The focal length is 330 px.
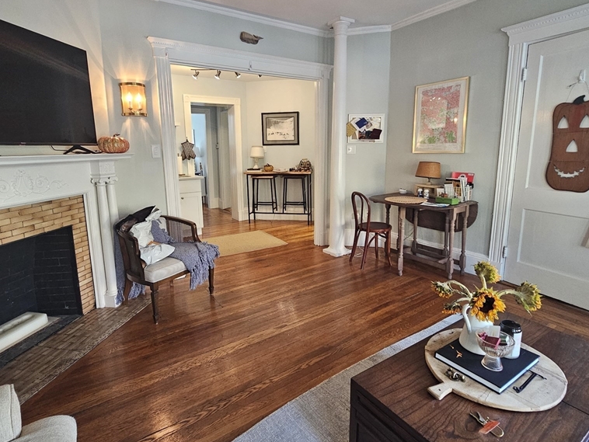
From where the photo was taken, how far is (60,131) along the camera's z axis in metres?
2.30

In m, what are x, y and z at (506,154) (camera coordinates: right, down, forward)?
(1.95, -0.62, 3.14)

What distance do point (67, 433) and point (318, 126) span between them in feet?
12.9

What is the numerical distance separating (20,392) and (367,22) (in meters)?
4.48

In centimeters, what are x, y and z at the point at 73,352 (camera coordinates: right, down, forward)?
(-149, 88, 216)

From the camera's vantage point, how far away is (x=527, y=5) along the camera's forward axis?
2.87 m

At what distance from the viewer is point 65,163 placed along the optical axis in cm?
228

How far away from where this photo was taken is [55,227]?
2339mm

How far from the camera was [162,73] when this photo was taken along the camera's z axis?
304cm

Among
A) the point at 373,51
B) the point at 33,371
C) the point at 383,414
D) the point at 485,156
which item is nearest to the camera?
the point at 383,414

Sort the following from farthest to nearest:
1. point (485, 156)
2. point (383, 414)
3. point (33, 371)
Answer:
1. point (485, 156)
2. point (33, 371)
3. point (383, 414)

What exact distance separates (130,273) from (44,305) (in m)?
0.69

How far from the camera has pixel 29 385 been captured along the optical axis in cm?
185

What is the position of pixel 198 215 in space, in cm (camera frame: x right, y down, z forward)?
(-157, -9, 528)

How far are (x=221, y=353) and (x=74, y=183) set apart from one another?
1.66 meters

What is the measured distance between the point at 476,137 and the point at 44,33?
3.78 m

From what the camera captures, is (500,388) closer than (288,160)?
Yes

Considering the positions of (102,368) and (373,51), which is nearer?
(102,368)

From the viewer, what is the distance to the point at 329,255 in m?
4.15

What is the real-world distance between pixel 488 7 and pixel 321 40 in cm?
179

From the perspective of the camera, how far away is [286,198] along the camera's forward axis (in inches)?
246

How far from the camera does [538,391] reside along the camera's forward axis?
122cm

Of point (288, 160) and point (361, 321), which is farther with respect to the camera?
point (288, 160)
